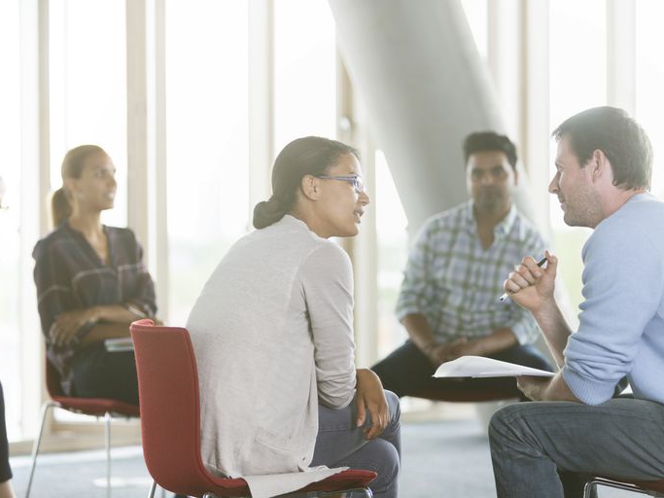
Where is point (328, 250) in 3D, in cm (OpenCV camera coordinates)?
(-1, 0, 385)

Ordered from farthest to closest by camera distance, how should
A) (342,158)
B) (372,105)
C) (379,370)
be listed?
(372,105) → (379,370) → (342,158)

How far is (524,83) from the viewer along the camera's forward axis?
1122 cm

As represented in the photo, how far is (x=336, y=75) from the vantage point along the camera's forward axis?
1067 cm

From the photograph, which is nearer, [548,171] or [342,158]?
[342,158]

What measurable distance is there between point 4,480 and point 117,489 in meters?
2.06

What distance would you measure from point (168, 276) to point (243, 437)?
20.4 ft

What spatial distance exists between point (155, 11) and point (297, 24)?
1049 millimetres

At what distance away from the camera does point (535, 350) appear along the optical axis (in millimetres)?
6901

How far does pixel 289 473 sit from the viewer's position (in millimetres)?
3751

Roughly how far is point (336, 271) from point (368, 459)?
0.58 metres

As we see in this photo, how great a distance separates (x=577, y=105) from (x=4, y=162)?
402 cm

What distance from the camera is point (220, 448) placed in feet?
12.2

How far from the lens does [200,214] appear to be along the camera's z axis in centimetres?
1012

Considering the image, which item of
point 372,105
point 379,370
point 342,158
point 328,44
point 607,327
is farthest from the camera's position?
point 328,44

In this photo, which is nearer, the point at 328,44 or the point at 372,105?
the point at 372,105

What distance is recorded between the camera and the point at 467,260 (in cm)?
744

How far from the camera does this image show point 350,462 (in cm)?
410

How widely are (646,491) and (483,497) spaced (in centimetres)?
317

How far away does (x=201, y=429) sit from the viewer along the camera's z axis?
3787 mm

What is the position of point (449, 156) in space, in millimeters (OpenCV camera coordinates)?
(593, -468, 8345)

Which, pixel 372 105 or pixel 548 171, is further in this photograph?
pixel 548 171

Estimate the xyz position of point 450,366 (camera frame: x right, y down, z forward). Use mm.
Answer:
(272, 269, 3802)
